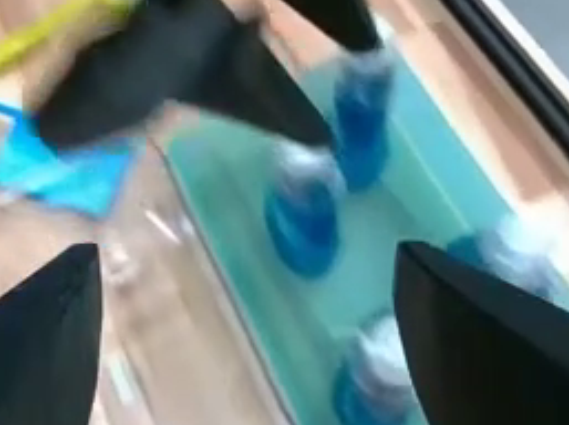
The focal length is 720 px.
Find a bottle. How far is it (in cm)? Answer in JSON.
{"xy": [299, 206], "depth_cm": 43.4}
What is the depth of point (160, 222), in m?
0.566
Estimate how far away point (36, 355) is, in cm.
7.3
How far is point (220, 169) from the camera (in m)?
0.580
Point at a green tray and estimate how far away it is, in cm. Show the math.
Pixel: (432, 200)
Edges: (243, 315), (494, 188)
Size in the image = sqrt((494 - 243)^2 + (315 - 188)^2) = 281 px
True size: about 21.0 cm
Depth = focal length * true size / size in the image = 720 * 21.0 / 281 = 53.8 cm
